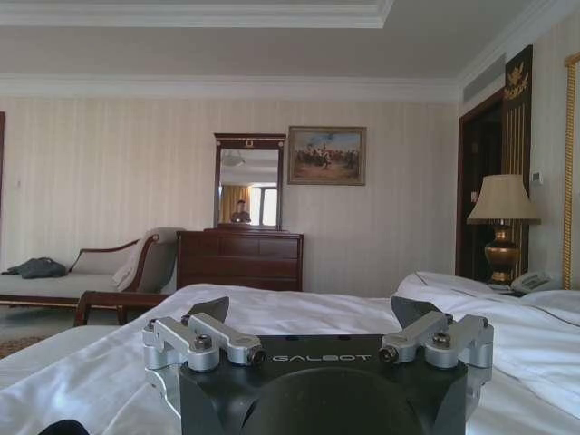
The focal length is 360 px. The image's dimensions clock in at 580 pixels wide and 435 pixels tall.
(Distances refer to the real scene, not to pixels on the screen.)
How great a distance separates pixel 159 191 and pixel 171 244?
0.739 meters

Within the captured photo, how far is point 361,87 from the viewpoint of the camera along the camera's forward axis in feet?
12.027

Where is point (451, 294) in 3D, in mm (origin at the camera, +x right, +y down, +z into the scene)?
(532, 244, 1176)

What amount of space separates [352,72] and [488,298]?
2.990 m

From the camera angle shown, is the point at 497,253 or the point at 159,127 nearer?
the point at 497,253

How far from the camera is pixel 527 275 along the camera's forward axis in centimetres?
208.0

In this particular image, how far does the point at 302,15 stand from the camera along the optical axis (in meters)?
2.711

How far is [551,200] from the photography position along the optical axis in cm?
220.5

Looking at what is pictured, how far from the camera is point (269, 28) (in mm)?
2772

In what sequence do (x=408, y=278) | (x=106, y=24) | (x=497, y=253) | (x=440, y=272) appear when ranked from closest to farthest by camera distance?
(x=408, y=278)
(x=497, y=253)
(x=106, y=24)
(x=440, y=272)

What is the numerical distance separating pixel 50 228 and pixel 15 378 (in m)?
3.158

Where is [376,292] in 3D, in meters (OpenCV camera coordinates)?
(0.869, 0.719, 3.621)

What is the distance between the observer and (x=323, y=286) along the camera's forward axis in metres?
3.646

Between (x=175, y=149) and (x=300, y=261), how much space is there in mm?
1777

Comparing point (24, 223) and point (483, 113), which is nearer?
point (483, 113)

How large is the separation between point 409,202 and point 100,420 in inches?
135.71

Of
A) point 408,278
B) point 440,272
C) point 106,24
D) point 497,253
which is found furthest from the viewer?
point 440,272

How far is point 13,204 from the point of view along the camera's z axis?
3764 millimetres

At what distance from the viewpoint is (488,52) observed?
9.738ft

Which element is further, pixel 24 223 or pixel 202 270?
pixel 24 223

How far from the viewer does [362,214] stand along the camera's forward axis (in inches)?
143.74

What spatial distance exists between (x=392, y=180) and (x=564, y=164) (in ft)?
5.400

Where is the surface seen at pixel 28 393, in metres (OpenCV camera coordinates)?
(-0.499, 0.329, 0.676)
